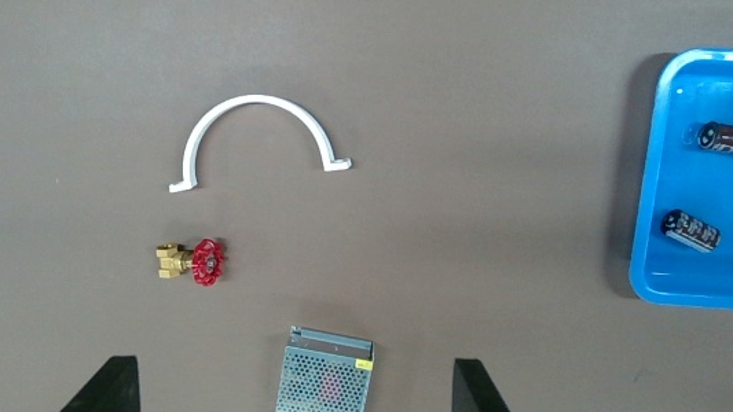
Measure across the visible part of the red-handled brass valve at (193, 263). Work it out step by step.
Real size ≈ 7.3 cm
Endpoints: (159, 266), (224, 261)
Size in the image = √((224 - 159)² + (266 - 261)²) = 65 px
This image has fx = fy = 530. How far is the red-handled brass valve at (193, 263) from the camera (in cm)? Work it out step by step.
Depth = focal length × real size / size in the image = 530 × 7.3 / 65 = 59.5 cm
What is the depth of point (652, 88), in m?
0.548
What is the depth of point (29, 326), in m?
0.651
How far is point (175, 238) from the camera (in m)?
0.618
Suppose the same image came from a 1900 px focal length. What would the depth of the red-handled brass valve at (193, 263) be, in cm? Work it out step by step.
Depth = focal length × real size / size in the image = 1900 × 7.3 / 65 = 213.4 cm
